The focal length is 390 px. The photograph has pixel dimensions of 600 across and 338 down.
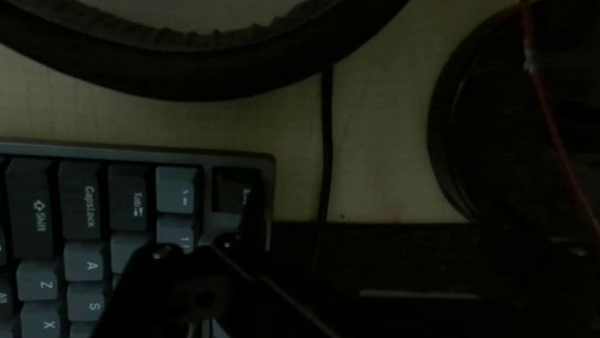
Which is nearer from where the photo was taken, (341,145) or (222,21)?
(222,21)

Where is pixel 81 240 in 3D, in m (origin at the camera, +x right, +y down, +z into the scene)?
(-0.092, 0.030, 0.166)

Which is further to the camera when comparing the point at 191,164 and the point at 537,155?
the point at 537,155

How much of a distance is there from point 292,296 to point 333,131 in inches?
4.72

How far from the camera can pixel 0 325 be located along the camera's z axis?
17.2cm

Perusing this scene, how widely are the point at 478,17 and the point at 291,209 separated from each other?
13.2 centimetres

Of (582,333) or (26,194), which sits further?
(26,194)

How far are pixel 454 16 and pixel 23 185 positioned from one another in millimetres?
201

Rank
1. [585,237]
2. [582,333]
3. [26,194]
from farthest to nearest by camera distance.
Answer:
[585,237], [26,194], [582,333]

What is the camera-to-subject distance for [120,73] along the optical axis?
0.137 meters

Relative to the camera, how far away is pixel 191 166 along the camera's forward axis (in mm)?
170

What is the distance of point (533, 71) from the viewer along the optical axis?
17.7cm

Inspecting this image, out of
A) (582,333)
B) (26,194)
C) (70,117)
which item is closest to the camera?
(582,333)

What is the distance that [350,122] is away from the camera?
0.195 metres

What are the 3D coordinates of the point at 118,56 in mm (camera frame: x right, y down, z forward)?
(-62, -39, 136)

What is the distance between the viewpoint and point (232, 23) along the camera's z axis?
173 millimetres

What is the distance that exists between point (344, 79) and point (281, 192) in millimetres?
64

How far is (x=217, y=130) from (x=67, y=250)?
80mm

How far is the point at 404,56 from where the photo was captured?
189 millimetres

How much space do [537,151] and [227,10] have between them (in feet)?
0.528

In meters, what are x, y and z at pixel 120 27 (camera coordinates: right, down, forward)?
(-0.066, -0.052, 0.145)

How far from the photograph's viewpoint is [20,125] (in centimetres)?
17.5

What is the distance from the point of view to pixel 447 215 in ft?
0.710
